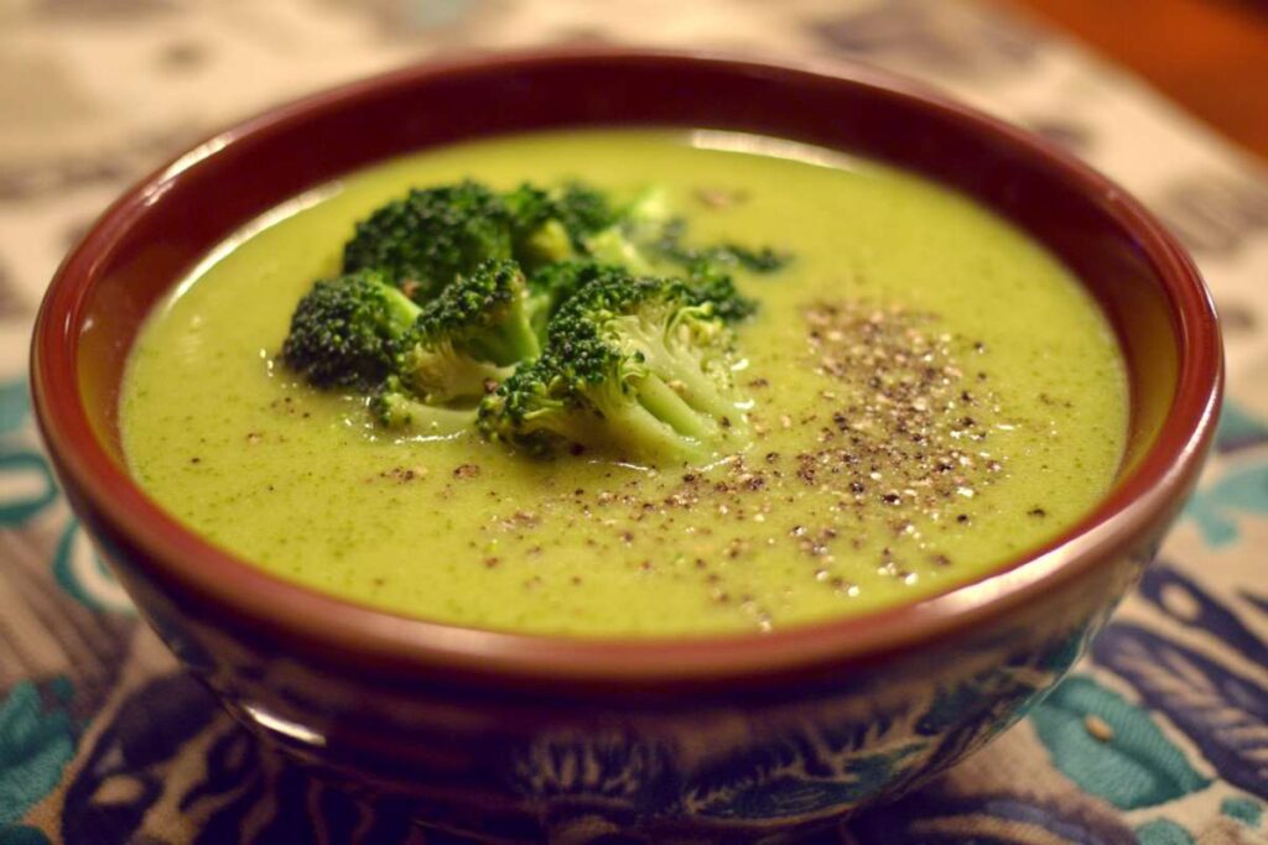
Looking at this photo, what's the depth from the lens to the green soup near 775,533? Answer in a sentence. Looking through the camera, the green soup near 775,533 is about 28.6 centimeters away.
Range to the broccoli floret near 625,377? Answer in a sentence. The estimated depth of the broccoli floret near 625,377 from the camera is 29.2 centimeters.
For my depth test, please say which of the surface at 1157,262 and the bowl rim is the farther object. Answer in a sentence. Seen from the camera, of the surface at 1157,262 and the bowl rim the further one is the surface at 1157,262.
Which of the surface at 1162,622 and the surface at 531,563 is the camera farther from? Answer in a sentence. Given the surface at 1162,622 and the surface at 531,563, the farther one from the lens is the surface at 1162,622.
